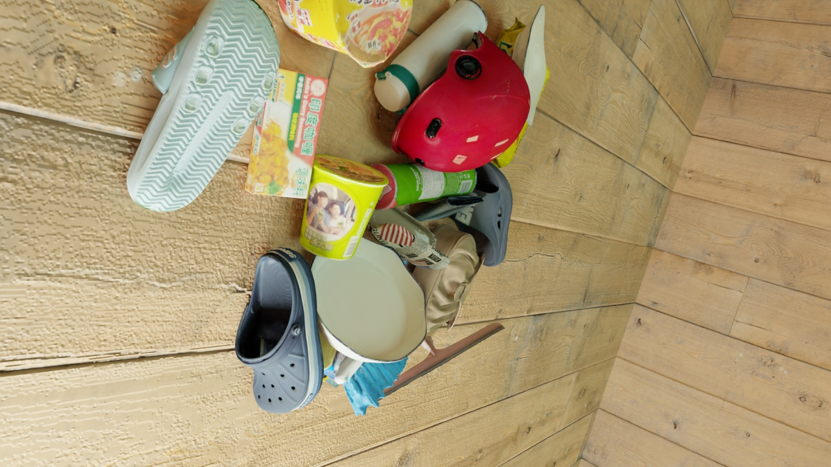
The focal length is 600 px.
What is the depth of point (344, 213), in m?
0.767
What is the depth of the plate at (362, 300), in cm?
88.7
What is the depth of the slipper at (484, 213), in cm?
114.7
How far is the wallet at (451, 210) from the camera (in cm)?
105.8
